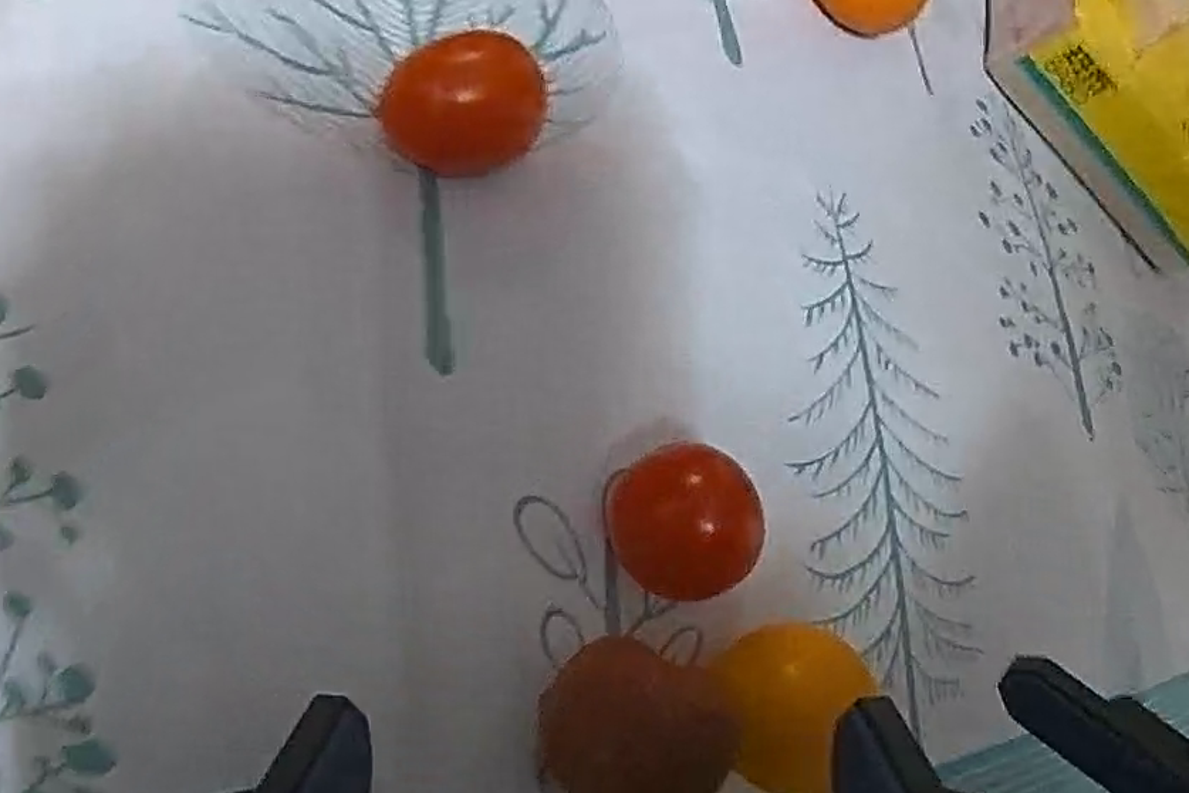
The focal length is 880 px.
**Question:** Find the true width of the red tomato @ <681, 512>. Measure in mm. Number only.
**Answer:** 27

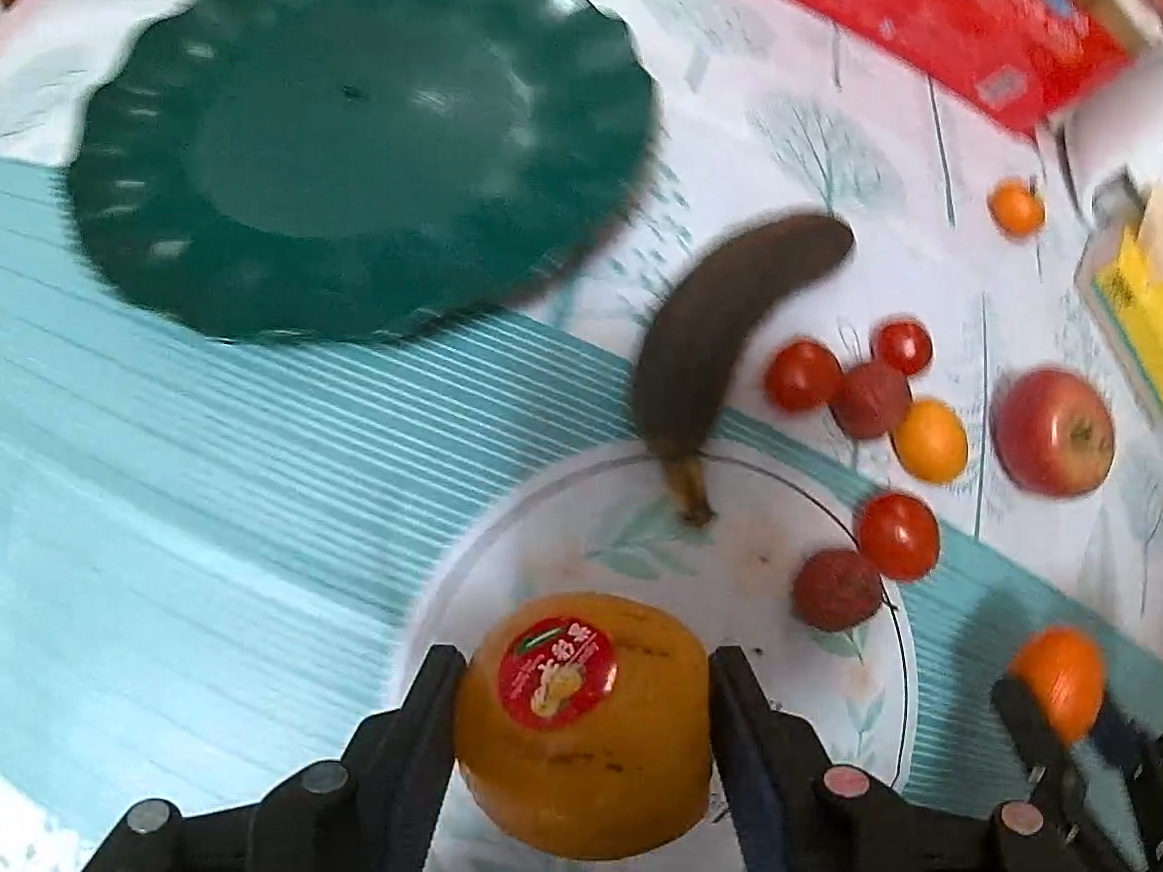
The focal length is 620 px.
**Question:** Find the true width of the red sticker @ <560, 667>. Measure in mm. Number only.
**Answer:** 20

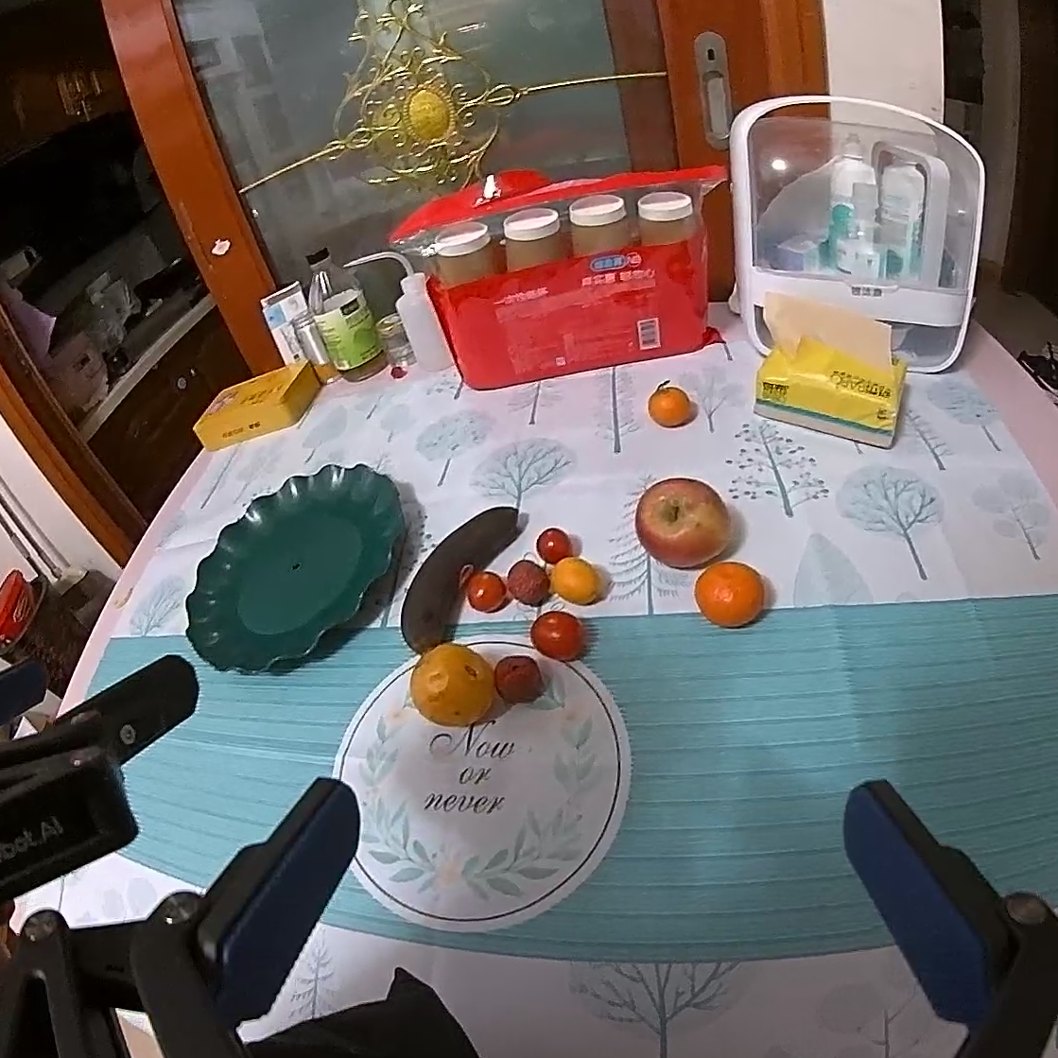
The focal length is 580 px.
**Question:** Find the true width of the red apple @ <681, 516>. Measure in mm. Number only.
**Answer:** 66

